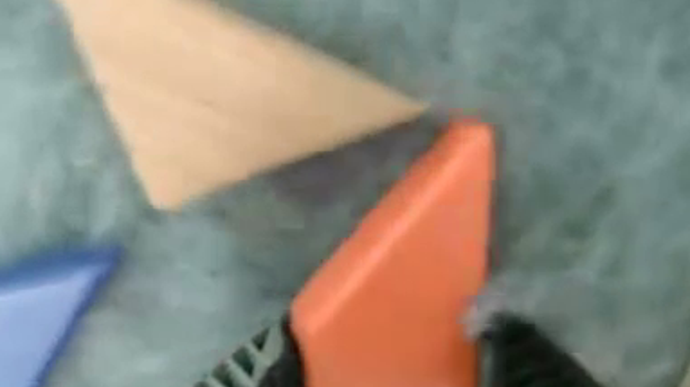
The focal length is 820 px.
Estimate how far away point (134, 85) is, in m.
0.089
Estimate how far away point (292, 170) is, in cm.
10.3
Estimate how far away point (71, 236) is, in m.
0.104
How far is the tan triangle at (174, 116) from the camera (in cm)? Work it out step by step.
True span: about 2.2 cm
Edge pixels: (143, 181), (227, 10)
Apparent span = sqrt((227 - 143)^2 + (181 - 10)^2) = 191 px
Distance = focal length * true span / apparent span = 820 * 2.2 / 191 = 9.4 cm
